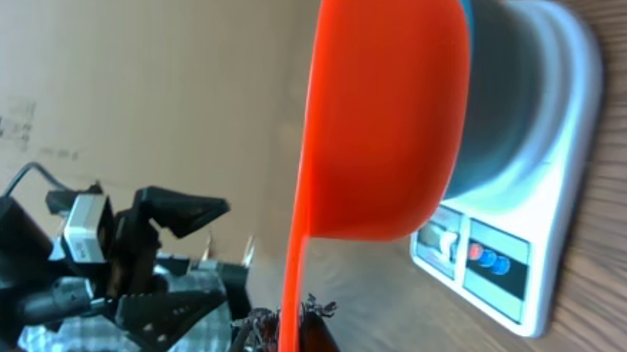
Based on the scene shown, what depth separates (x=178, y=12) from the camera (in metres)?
0.97

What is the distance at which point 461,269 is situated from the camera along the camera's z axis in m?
0.36

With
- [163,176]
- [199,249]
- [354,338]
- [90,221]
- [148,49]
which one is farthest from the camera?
[199,249]

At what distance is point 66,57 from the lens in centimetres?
94.9

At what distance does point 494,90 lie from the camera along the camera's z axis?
258mm

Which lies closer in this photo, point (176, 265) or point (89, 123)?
point (89, 123)

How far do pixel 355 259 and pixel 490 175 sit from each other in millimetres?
312

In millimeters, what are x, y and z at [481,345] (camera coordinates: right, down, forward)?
(125, 126, 353)

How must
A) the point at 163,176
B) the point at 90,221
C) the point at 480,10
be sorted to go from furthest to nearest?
the point at 163,176 → the point at 90,221 → the point at 480,10

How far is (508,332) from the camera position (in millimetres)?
329

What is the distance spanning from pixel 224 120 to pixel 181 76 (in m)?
0.14

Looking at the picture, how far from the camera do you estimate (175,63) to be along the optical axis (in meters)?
1.00

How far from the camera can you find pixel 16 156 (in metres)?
0.99

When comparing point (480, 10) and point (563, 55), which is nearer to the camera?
point (480, 10)

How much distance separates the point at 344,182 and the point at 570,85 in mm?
237

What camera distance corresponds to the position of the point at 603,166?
0.917 feet

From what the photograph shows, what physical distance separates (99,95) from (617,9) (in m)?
0.96

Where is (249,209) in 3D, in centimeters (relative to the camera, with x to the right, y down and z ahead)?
(-15.7, 8.2, 114.2)

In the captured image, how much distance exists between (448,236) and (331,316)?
301 mm

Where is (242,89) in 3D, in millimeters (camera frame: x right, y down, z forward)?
(-164, -200, 1062)

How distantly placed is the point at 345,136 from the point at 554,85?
0.754 ft

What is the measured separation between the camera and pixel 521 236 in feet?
0.99

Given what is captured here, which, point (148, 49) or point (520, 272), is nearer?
point (520, 272)
